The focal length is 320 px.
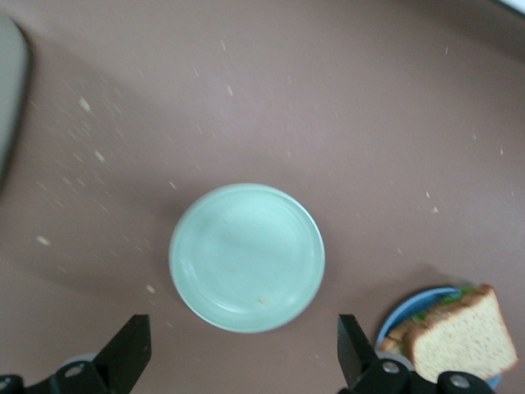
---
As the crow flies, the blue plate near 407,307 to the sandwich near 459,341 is 7.2 centimetres.
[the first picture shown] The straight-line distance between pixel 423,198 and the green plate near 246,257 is 26.1 centimetres.
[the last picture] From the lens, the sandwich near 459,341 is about 39.4 centimetres away.
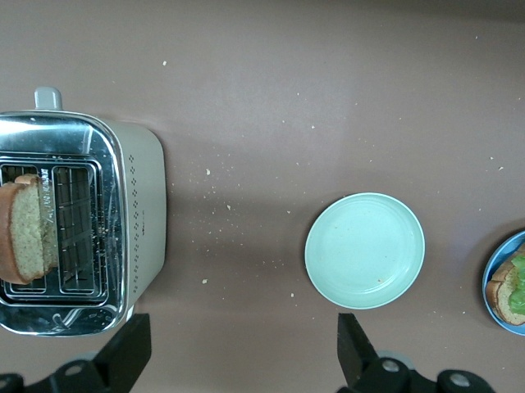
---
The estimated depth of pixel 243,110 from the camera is 49.7 centimetres.
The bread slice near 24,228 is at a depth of 30.4 centimetres.
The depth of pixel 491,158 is 52.3 centimetres.
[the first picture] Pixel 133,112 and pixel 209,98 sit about 9.8 centimetres from each other.
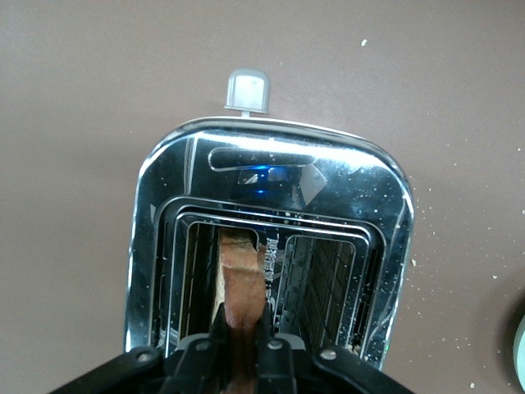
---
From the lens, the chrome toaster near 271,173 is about 15.5 centimetres away.
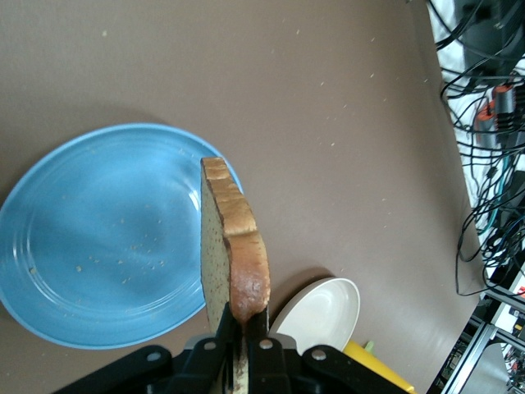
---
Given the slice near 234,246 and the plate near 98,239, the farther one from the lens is the plate.
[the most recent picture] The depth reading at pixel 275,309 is 44.9 centimetres.
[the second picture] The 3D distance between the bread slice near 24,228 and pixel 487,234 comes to 66.2 centimetres.
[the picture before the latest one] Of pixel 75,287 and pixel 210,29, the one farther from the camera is pixel 75,287.
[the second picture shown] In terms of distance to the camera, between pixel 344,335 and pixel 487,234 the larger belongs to pixel 487,234.
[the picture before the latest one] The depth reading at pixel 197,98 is 32.5 centimetres.
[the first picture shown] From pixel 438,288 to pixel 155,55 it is 50.4 centimetres.
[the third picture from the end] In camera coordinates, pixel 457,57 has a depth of 49.5 centimetres.
